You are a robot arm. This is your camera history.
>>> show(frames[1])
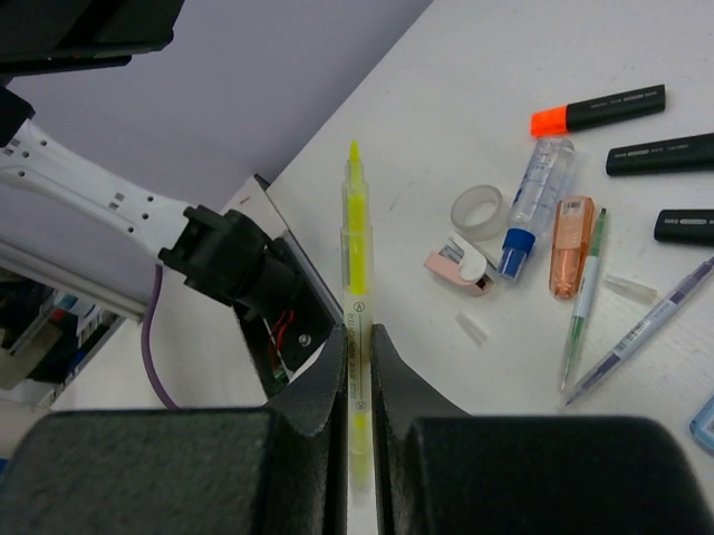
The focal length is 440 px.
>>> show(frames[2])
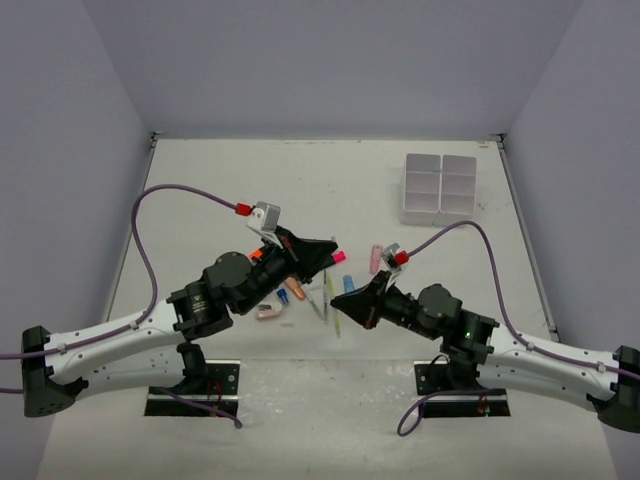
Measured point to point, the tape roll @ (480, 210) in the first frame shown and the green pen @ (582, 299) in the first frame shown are 13.6 centimetres apart.
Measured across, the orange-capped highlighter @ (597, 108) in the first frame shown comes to 2.5 centimetres.
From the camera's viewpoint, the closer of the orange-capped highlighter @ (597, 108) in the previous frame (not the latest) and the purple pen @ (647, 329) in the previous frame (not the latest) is the purple pen.
